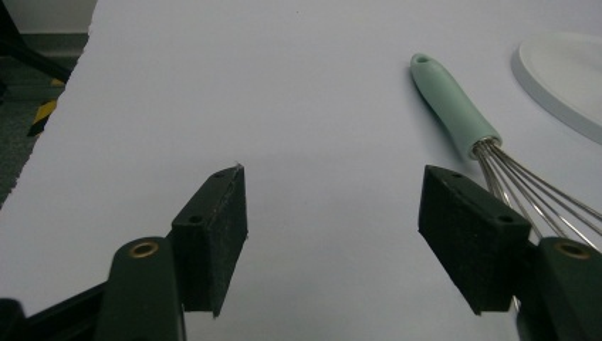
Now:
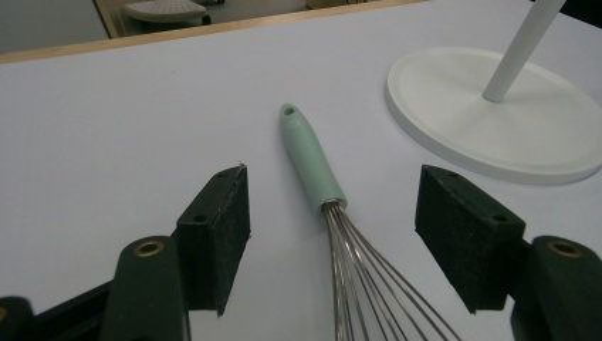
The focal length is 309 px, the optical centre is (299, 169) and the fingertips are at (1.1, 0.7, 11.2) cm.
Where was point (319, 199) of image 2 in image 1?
[469, 138]
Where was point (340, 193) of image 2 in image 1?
[493, 132]
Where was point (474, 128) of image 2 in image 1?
out of view
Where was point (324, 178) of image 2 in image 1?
[472, 118]
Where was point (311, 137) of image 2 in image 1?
[452, 82]
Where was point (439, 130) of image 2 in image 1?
[580, 105]
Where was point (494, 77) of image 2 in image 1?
out of view
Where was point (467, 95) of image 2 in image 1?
out of view
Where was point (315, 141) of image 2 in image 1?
[457, 87]
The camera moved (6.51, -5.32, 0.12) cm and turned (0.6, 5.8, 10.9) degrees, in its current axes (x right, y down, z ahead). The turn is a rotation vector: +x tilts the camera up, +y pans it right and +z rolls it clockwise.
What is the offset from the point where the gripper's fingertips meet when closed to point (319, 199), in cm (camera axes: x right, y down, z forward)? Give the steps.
Same point in image 1: (469, 138)
Lens distortion: small
Without the rotation = (469, 138) rotated by (-0.6, -5.8, -10.9) degrees = (422, 115)
Parallax in x = 422 - 319 = 103 px
Pixels from centre = 422 - 299 = 123 px
Depth = (focal length * move right - pixels from centre * move ahead) / parallax = (309 * 6.51 - 123 * 0.12) / 103 = (2011.59 - 14.76) / 103 = 1996.83 / 103 = 19.4 cm
Right of the camera = (x - centre x) * depth / focal length = (319 - 299) * 19.4 / 309 = 1.3 cm
Down from the camera = (y - centre y) * depth / focal length = (199 - 169) * 19.4 / 309 = 1.9 cm
From the fingertips = (right, down, depth) - fingertips = (1.3, 1.9, 19.4) - (1.1, 0.7, 11.2) = (0.2, 1.2, 8.2) cm
If I closed now, would that point be between the fingertips? no
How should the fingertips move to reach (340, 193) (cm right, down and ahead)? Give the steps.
Same point in image 1: (493, 132)
Lens distortion: small
Without the rotation = (493, 132) rotated by (-0.6, -5.8, -10.9) degrees = (442, 106)
Parallax in x = 442 - 340 = 102 px
Pixels from centre = 442 - 299 = 143 px
Depth = (focal length * move right - pixels from centre * move ahead) / parallax = (309 * 6.51 - 143 * 0.12) / 102 = (2011.59 - 17.16) / 102 = 1994.43 / 102 = 19.6 cm
Right of the camera = (x - centre x) * depth / focal length = (340 - 299) * 19.6 / 309 = 2.6 cm
Down from the camera = (y - centre y) * depth / focal length = (193 - 169) * 19.6 / 309 = 1.5 cm
From the fingertips = (right, down, depth) - fingertips = (2.6, 1.5, 19.6) - (1.1, 0.7, 11.2) = (1.5, 0.8, 8.4) cm
If I closed now, would that point be between the fingertips? no
